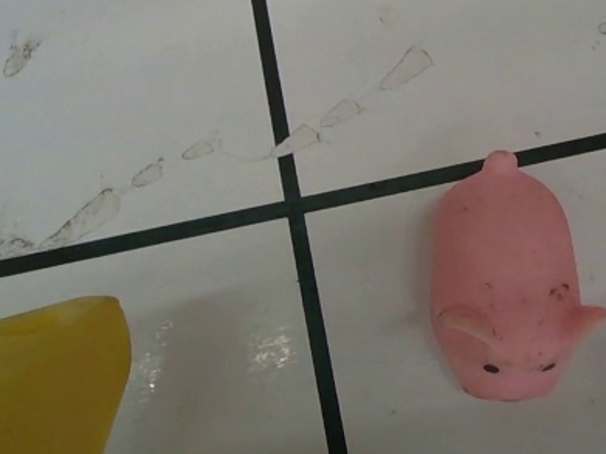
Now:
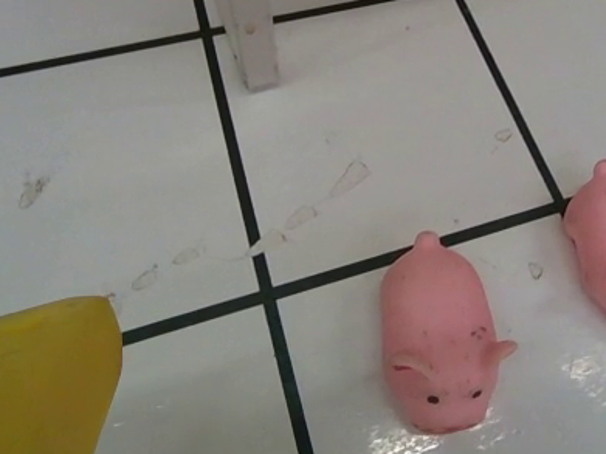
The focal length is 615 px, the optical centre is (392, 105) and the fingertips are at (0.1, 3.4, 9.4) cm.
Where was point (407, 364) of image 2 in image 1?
[462, 328]
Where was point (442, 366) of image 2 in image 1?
[508, 332]
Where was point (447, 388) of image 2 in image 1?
[511, 358]
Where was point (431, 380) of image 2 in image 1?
[492, 348]
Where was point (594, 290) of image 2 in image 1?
out of view
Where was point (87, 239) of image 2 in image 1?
[82, 120]
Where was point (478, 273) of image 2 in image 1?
[564, 210]
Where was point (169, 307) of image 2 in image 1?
[175, 211]
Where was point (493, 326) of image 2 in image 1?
[577, 281]
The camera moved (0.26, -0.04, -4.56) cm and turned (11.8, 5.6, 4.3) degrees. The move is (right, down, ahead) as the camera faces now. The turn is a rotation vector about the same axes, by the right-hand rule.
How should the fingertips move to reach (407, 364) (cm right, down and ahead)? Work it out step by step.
Match in image 1: (462, 328)
Lens distortion: small
Without the rotation = (462, 328) rotated by (-11.8, -5.6, -4.3) degrees = (429, 478)
Disparity in y = 478 - 364 = 114 px
Pixels from centre = 478 - 105 = 373 px
Depth = (focal length * move down - pixels from centre * move ahead) / disparity = (615 * (-0.04) - 373 * (-4.56)) / 114 = (-24.6 - (-1700.88)) / 114 = 1676.28 / 114 = 14.7 cm
Right of the camera = (x - centre x) * depth / focal length = (407 - 392) * 14.7 / 615 = 0.4 cm
Down from the camera = (y - centre y) * depth / focal length = (364 - 105) * 14.7 / 615 = 6.2 cm
From the fingertips = (right, down, depth) - fingertips = (0.4, 6.2, 14.7) - (0.1, 3.4, 9.4) = (0.3, 2.8, 5.3) cm
Would closing now pinch that exact spot? no
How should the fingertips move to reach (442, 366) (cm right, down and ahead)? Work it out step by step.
Match in image 1: (508, 332)
Lens distortion: small
Without the rotation = (508, 332) rotated by (-11.8, -5.6, -4.3) degrees = (478, 477)
Disparity in y = 477 - 366 = 111 px
Pixels from centre = 477 - 105 = 372 px
Depth = (focal length * move down - pixels from centre * move ahead) / disparity = (615 * (-0.04) - 372 * (-4.56)) / 111 = (-24.6 - (-1696.32)) / 111 = 1671.72 / 111 = 15.1 cm
Right of the camera = (x - centre x) * depth / focal length = (442 - 392) * 15.1 / 615 = 1.2 cm
Down from the camera = (y - centre y) * depth / focal length = (366 - 105) * 15.1 / 615 = 6.4 cm
From the fingertips = (right, down, depth) - fingertips = (1.2, 6.4, 15.1) - (0.1, 3.4, 9.4) = (1.1, 3.0, 5.7) cm
Would closing now pinch that exact spot? no
